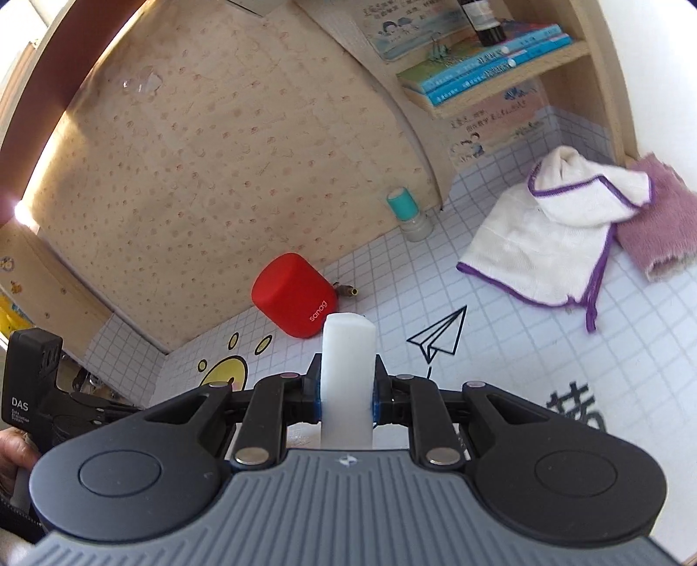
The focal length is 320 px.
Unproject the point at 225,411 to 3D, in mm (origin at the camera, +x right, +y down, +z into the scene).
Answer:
(-33, 33, 76)

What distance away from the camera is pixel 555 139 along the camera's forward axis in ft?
1.04

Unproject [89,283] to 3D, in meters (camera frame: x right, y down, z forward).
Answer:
(-0.490, -0.001, 0.471)

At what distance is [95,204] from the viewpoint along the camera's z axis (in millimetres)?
377

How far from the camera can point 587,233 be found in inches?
8.61

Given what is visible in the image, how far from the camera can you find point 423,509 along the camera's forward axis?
0.137 feet

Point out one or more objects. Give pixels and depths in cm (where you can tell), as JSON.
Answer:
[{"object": "pink towel", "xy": [658, 226]}, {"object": "white sponge block", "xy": [348, 348], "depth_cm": 10.0}]

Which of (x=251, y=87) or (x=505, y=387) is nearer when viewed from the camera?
(x=505, y=387)

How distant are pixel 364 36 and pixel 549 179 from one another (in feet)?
0.75

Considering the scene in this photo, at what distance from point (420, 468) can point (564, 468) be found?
0.03 m

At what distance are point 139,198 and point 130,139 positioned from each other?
3.42 inches

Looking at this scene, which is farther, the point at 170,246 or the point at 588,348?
the point at 170,246

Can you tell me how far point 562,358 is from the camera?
0.19 meters

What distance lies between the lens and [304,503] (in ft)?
0.14

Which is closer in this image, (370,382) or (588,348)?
(370,382)

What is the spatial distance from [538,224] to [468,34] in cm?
21.2

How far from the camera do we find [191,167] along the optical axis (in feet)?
1.18

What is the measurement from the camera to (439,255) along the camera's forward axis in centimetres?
34.4
